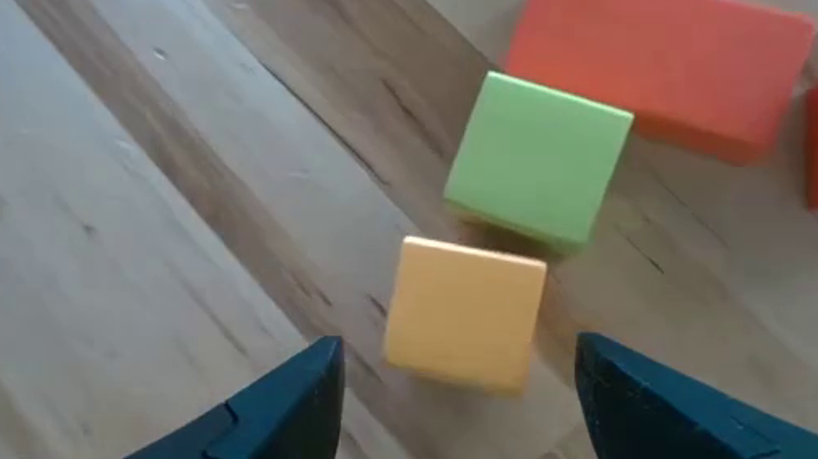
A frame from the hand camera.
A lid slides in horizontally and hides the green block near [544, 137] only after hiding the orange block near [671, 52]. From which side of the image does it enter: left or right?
right
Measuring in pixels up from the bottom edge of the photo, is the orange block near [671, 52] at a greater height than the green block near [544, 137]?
yes
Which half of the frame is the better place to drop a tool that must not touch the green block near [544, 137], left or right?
left
